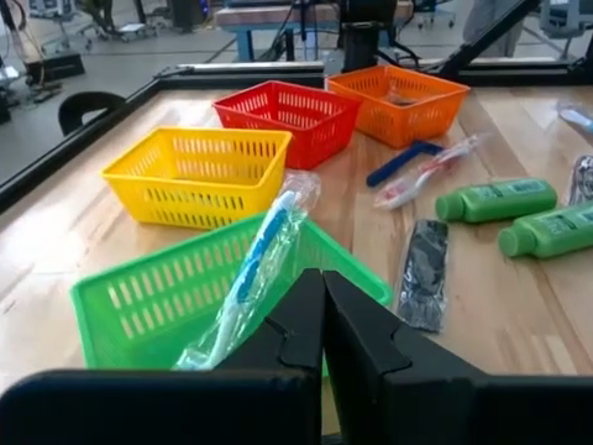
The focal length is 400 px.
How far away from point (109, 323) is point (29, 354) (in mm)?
76

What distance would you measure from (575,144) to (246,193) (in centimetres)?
40.3

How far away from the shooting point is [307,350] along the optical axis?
6.3 cm

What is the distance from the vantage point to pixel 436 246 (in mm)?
332

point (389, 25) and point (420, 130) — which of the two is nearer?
point (420, 130)

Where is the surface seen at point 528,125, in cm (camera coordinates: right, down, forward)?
(30.2, -12.7, 53.1)

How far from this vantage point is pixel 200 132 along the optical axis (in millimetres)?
427

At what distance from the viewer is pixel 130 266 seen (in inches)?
9.87

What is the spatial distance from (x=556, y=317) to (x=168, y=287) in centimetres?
26.1

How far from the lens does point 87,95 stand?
59.0cm

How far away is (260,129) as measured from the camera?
1.481ft

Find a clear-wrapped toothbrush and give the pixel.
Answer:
[253, 268]

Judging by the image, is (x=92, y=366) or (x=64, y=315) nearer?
(x=92, y=366)

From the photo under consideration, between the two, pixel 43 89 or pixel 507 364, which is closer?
pixel 507 364

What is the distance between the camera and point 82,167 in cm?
49.3

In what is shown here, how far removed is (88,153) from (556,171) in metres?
0.563

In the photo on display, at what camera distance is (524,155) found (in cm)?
46.2

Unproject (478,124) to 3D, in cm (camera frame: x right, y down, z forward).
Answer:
(24.4, -13.2, 54.4)
